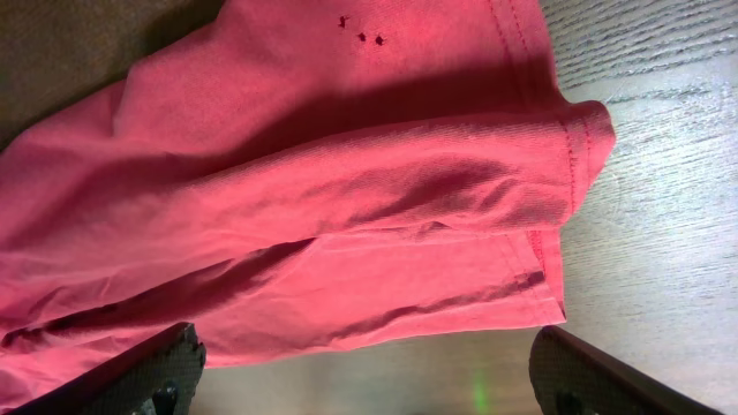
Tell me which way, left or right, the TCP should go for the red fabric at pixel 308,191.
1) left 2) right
1
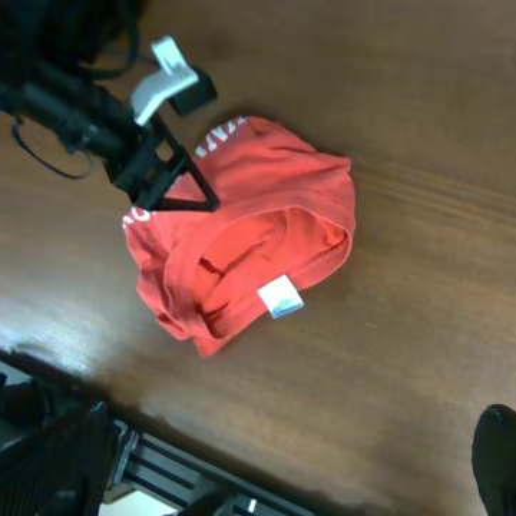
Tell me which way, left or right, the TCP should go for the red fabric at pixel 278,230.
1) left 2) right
1
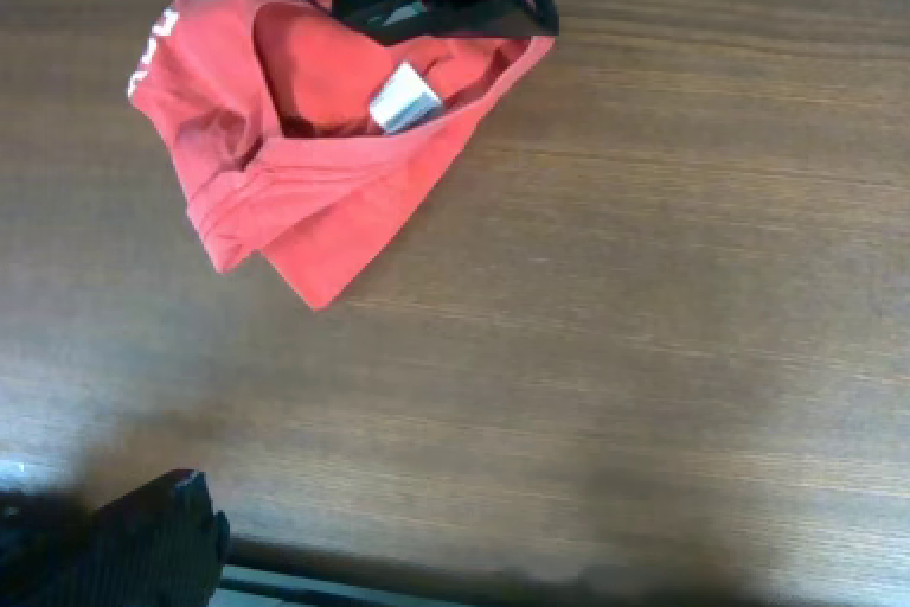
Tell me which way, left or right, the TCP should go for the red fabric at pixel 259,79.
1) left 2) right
1
